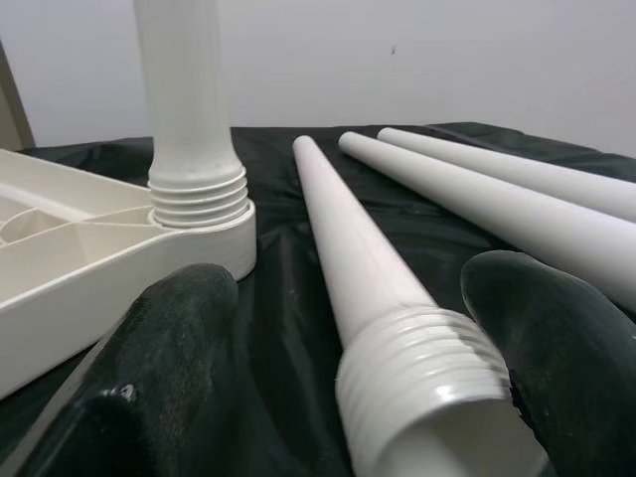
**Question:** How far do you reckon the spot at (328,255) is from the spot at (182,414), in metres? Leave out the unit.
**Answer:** 0.110

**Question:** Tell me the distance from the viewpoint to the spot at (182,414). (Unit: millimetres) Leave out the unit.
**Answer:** 67

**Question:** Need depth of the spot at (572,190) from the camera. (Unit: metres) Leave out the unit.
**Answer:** 0.257

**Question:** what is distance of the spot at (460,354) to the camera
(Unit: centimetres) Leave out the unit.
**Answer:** 9.0

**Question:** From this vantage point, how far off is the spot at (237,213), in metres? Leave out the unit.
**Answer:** 0.214

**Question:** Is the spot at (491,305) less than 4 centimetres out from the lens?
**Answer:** No

